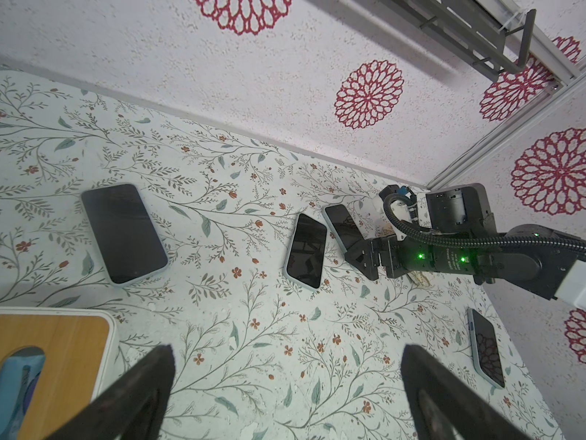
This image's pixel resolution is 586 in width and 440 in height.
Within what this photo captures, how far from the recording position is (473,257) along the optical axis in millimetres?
333

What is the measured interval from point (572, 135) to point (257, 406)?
3.009 ft

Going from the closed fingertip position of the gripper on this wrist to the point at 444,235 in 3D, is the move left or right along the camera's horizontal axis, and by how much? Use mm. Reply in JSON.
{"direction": "right", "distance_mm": 218}

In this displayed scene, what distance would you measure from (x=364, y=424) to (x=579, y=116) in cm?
84.2

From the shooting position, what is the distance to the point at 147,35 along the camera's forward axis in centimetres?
43.8

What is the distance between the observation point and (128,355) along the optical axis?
0.285m

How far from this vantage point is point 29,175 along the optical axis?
334 millimetres

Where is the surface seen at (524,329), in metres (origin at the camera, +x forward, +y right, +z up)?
(0.664, 0.618, -0.272)

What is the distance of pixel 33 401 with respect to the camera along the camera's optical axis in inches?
7.78

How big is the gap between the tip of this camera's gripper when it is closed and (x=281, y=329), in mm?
300

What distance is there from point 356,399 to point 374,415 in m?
0.034

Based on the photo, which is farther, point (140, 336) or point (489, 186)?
point (489, 186)

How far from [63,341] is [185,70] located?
1.550 feet

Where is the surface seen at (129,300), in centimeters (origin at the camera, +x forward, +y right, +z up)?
(31.2, -20.7, -9.5)

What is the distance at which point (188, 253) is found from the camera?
1.226 ft

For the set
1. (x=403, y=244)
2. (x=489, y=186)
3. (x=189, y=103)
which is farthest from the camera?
(x=489, y=186)

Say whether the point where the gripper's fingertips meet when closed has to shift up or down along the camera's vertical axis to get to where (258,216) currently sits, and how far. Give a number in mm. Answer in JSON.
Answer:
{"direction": "up", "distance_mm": 55}

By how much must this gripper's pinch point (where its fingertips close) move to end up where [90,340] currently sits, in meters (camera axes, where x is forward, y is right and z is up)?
(0.136, -0.190, -0.057)

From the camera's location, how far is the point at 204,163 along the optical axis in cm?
47.5

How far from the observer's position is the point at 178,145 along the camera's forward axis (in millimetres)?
470

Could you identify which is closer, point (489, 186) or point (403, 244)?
point (403, 244)

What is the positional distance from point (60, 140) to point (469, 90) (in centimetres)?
88.2

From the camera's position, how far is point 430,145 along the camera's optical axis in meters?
0.780

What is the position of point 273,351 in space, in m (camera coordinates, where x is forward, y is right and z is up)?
(0.354, -0.028, -0.176)

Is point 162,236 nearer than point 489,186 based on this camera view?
Yes

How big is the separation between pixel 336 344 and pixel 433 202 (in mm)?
255

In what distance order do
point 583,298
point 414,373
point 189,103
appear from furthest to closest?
point 189,103 → point 583,298 → point 414,373
